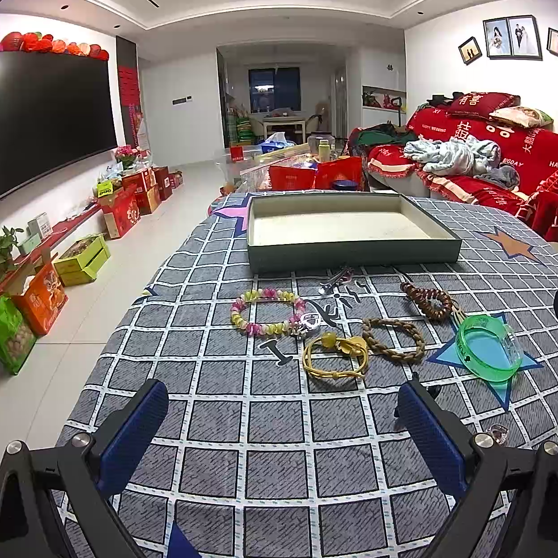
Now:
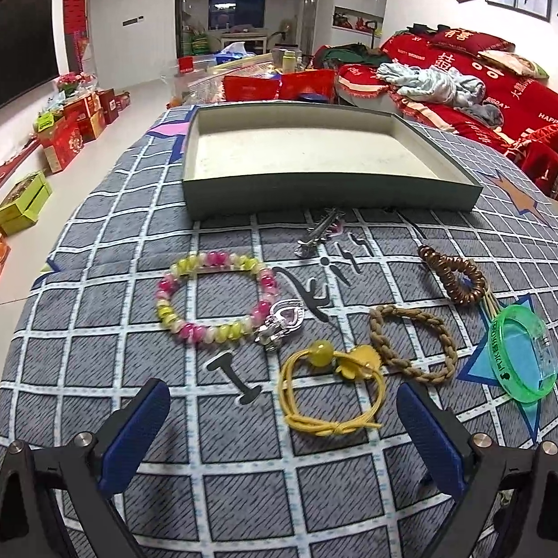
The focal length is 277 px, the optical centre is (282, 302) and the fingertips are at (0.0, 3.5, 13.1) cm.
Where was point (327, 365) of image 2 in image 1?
[333, 347]
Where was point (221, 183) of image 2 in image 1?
[272, 249]
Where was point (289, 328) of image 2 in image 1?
[311, 328]
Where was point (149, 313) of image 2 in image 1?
[225, 320]
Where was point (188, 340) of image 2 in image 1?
[250, 333]
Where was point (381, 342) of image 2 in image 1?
[368, 335]
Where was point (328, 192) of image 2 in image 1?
[343, 255]
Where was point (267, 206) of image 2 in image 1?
[302, 265]
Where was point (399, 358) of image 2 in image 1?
[380, 344]
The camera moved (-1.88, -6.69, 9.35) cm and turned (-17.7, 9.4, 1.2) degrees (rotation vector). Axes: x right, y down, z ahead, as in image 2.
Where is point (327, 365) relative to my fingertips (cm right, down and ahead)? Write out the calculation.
In image 1: (333, 347)
Lens distortion: small
Without the rotation = (333, 347) rotated by (17.7, -9.4, -1.2) degrees = (287, 260)
Shift in y = 260 - 365 = -105 px
Pixels from centre = 260 - 302 = -42 px
Depth = (focal length * move down - pixels from centre * move ahead) / shift = (277 * (-6.69) - (-42) * 9.35) / (-105) = (-1853.13 - (-392.7)) / (-105) = -1460.43 / (-105) = 13.9 cm
Right of the camera = (x - centre x) * depth / focal length = (327 - 282) * 13.9 / 277 = 2.3 cm
Down from the camera = (y - centre y) * depth / focal length = (365 - 302) * 13.9 / 277 = 3.2 cm
From the fingertips = (right, down, depth) - fingertips = (2.3, 3.2, 13.9) - (0.0, 3.5, 13.1) = (2.3, -0.3, 0.8) cm
Would closing now pinch that exact spot? maybe
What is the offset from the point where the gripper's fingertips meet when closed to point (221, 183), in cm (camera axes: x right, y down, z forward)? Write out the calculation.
In image 1: (272, 249)
Lens distortion: too large to triangulate
Estimated depth ≈ 17.6 cm
Right of the camera ≈ -4.2 cm
Down from the camera ≈ -8.2 cm
From the fingertips = (right, down, depth) - fingertips = (-4.2, -8.2, 17.6) - (0.0, 3.5, 13.1) = (-4.2, -11.7, 4.5) cm
Would closing now pinch that exact spot? no
